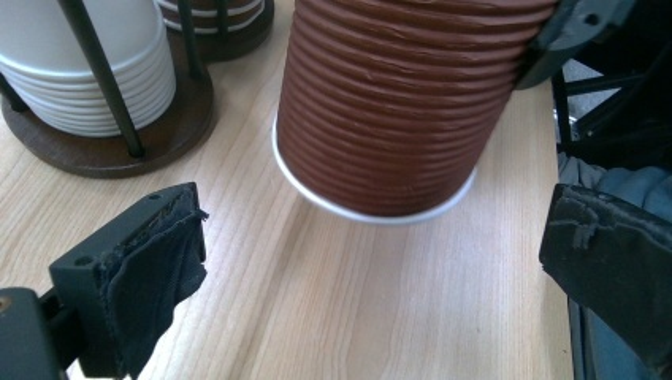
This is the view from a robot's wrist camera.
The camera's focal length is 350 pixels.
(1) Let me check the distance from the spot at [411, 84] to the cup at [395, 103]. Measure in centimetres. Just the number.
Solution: 1.1
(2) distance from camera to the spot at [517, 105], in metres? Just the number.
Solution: 0.302
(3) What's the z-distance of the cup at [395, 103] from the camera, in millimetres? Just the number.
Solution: 152
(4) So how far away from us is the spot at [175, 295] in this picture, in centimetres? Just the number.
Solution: 7.8
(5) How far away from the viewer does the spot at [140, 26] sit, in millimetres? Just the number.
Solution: 155
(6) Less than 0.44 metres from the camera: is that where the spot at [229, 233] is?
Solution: Yes.
